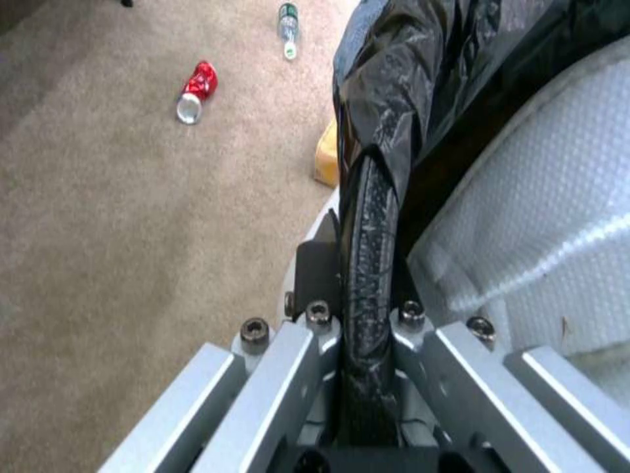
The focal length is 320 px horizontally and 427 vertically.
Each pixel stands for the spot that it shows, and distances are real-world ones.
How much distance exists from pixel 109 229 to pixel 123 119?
0.674ft

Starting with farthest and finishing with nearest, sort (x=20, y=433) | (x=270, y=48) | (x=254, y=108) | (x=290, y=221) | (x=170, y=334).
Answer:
(x=270, y=48), (x=254, y=108), (x=290, y=221), (x=170, y=334), (x=20, y=433)

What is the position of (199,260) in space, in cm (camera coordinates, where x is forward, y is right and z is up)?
(58.1, -20.5, -3.6)

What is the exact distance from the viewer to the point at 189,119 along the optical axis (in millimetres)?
695

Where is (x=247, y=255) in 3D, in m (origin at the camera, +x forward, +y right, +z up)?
(0.620, -0.126, -0.031)

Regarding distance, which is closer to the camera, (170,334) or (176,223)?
(170,334)

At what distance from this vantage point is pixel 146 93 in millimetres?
703

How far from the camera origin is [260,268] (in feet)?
2.031

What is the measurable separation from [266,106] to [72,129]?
1.359 ft

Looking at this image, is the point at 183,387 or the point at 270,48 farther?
the point at 270,48

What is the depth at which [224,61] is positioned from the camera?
843mm

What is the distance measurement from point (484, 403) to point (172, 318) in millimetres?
531

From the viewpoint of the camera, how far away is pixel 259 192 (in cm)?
69.7

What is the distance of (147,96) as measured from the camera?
700mm

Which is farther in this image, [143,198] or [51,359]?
[143,198]

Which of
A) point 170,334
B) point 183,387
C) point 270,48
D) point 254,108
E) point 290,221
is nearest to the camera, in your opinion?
point 183,387

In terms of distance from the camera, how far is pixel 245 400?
6.7 cm

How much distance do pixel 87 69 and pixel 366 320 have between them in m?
0.814

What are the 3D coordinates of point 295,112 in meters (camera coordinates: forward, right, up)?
(0.857, -0.044, 0.242)

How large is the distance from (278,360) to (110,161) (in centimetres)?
65.3

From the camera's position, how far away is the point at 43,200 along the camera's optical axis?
52.0 cm

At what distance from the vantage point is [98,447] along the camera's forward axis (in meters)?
0.415
